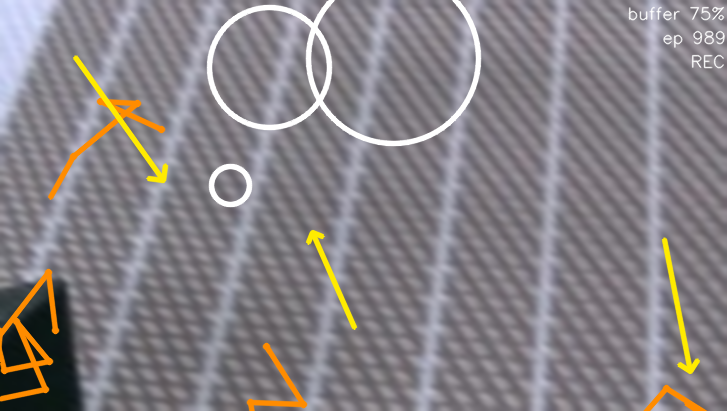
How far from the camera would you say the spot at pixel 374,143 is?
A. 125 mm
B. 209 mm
A
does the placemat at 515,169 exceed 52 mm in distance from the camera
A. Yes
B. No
A
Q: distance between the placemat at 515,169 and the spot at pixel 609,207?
13 mm.
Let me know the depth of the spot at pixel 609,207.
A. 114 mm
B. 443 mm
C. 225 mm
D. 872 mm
A
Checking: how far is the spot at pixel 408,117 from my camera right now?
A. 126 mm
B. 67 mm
A
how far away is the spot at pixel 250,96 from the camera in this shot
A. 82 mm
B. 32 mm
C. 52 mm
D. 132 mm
D
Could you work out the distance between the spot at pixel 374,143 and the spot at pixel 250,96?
20 mm.
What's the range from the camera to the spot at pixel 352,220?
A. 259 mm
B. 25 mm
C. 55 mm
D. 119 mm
D
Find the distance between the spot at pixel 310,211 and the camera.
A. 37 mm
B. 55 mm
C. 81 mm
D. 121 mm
D
